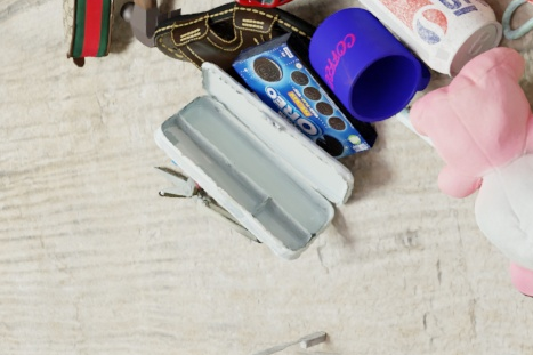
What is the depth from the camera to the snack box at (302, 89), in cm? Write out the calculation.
Opposite edges: (259, 44), (347, 156)
True span parallel to the image plane ≈ 14.7 cm
Span in pixels = sqrt((347 - 259)^2 + (156 - 44)^2) = 142 px
Focal length ≈ 1050 px
Distance = focal length * true span / span in pixels = 1050 * 14.7 / 142 = 108.7 cm
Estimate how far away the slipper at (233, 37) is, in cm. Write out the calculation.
Opposite edges: (155, 31), (307, 50)
True span parallel to the image plane ≈ 16.9 cm
Span in pixels = sqrt((307 - 155)^2 + (50 - 31)^2) = 153 px
Distance = focal length * true span / span in pixels = 1050 * 16.9 / 153 = 116.0 cm
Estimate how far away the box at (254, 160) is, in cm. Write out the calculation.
Opposite edges: (180, 109), (328, 225)
True span parallel to the image plane ≈ 19.8 cm
Span in pixels = sqrt((328 - 180)^2 + (225 - 109)^2) = 188 px
Distance = focal length * true span / span in pixels = 1050 * 19.8 / 188 = 110.6 cm
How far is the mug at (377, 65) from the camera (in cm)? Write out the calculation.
Opposite edges: (320, 24), (407, 107)
True span parallel to the image plane ≈ 11.6 cm
Span in pixels = sqrt((407 - 320)^2 + (107 - 24)^2) = 120 px
Distance = focal length * true span / span in pixels = 1050 * 11.6 / 120 = 101.5 cm
